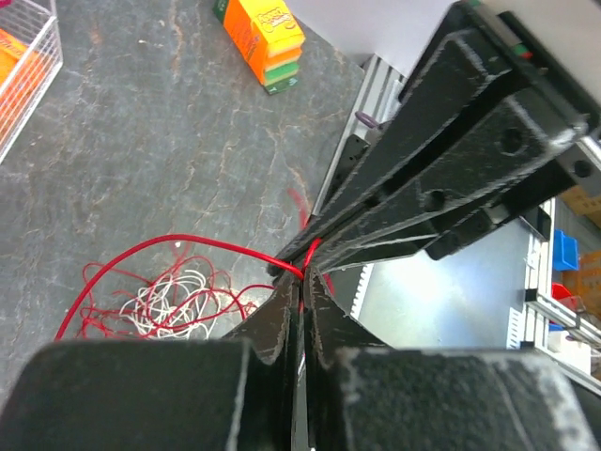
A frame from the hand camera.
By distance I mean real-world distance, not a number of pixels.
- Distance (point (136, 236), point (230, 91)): 257 millimeters
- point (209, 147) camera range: 512 millimeters
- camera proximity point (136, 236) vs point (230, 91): point (136, 236)
